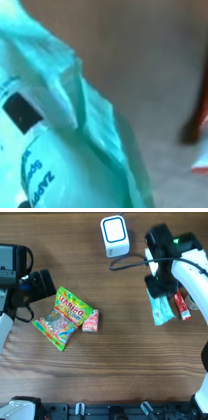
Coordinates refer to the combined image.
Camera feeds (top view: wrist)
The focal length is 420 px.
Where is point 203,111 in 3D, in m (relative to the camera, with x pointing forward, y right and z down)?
(0.230, 0.053, 0.004)

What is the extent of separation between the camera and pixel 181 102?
0.225 meters

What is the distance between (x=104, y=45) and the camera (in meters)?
0.202

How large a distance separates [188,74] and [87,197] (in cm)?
15.0

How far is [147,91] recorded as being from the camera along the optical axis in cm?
21.9

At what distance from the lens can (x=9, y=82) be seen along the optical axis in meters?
0.098

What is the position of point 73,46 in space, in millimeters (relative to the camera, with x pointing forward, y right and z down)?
(200, -15, -28)

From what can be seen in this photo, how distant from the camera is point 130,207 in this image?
8.6 cm

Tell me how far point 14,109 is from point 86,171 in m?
0.023

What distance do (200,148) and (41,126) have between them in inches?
6.60

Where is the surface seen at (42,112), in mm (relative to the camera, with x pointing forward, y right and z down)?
(91, -14, 2)

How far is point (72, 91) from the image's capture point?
3.90 inches

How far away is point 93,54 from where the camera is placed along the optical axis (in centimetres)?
20.4

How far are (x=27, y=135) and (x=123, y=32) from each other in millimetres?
123

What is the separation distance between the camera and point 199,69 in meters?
0.217

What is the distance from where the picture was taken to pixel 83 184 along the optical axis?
80 millimetres

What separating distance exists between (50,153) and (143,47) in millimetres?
132
